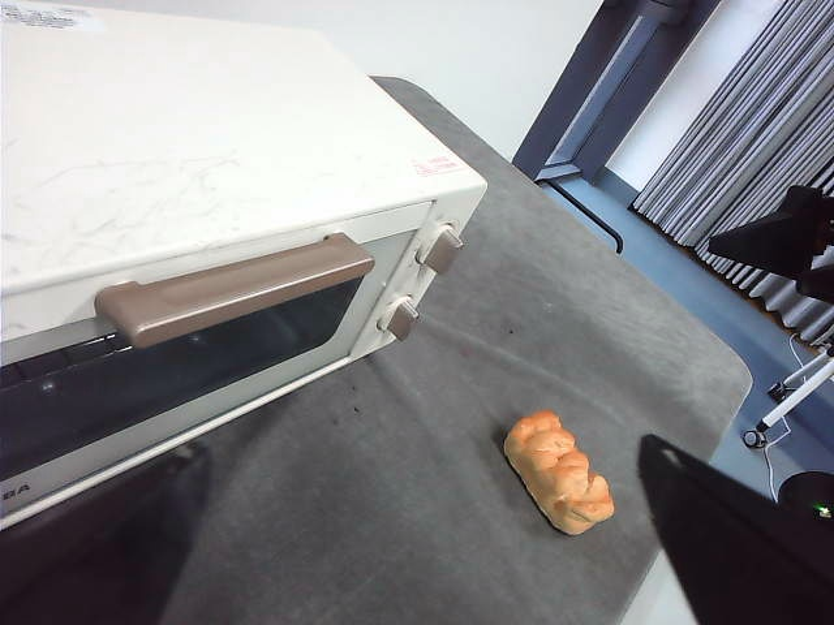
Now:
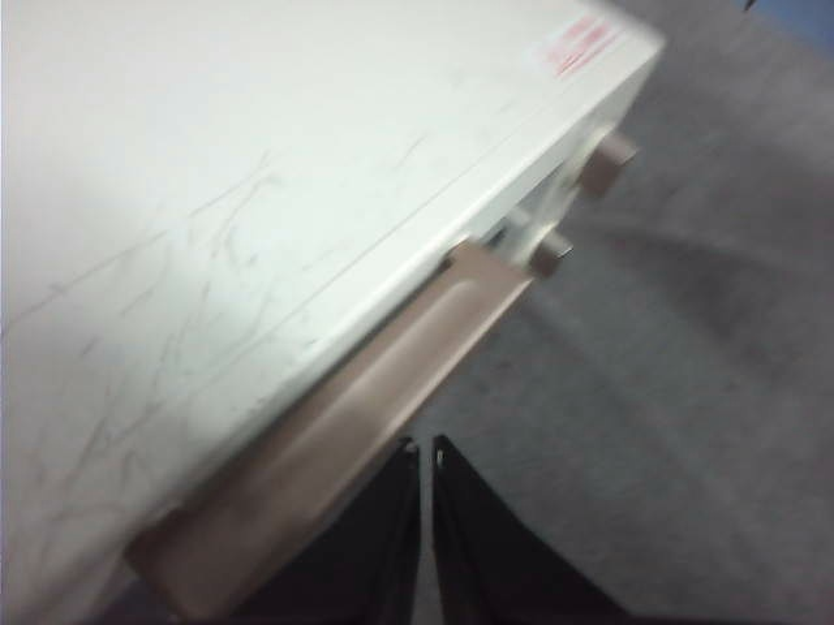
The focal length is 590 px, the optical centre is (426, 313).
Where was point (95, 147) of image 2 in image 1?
[137, 116]
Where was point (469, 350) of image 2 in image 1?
[327, 277]
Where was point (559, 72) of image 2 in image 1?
[419, 175]
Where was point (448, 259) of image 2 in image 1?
[328, 237]
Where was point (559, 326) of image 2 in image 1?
[406, 394]
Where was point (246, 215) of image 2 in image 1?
[216, 170]
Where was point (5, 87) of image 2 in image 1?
[90, 75]
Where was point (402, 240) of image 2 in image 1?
[302, 209]
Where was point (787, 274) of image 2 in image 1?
[585, 406]
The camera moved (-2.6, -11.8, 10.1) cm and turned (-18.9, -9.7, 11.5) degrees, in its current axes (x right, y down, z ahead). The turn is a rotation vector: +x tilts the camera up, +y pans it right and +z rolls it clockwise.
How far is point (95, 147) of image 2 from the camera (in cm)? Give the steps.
Same point in image 1: (137, 116)
Lens distortion: small
Without the rotation = (137, 116) rotated by (18.9, 9.7, -11.5) degrees = (162, -46)
Disparity in y = -46 - 147 = -193 px
Pixels from centre = -46 - 313 = -359 px
Depth = (focal length × move down - pixels from centre × move ahead) / disparity = (590 × (-11.8) - (-359) × 10.1) / (-193) = (-6962 - (-3625.9)) / (-193) = -3336.1 / (-193) = 17.3 cm
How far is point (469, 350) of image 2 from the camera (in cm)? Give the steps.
Same point in image 1: (327, 277)
Lens distortion: small
Without the rotation = (327, 277) rotated by (18.9, 9.7, -11.5) degrees = (399, 85)
Disparity in y = 85 - 350 = -265 px
Pixels from centre = 85 - 313 = -228 px
Depth = (focal length × move down - pixels from centre × move ahead) / disparity = (590 × (-11.8) - (-228) × 10.1) / (-265) = (-6962 - (-2302.8)) / (-265) = -4659.2 / (-265) = 17.6 cm
